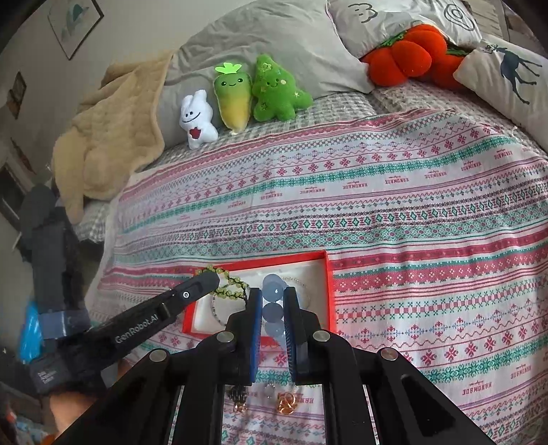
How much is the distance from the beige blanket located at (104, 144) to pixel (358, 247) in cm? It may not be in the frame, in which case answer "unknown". 105.9 cm
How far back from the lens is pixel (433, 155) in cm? 29.1 cm
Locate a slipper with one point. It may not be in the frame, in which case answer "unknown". unknown
